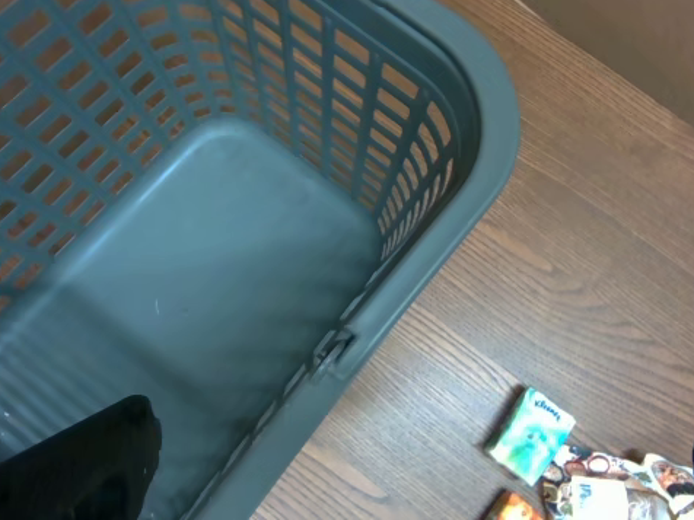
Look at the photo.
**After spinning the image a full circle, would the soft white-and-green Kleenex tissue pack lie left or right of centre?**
right

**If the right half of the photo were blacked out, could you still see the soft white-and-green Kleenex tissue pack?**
no

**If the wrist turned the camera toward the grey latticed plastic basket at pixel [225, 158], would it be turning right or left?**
left

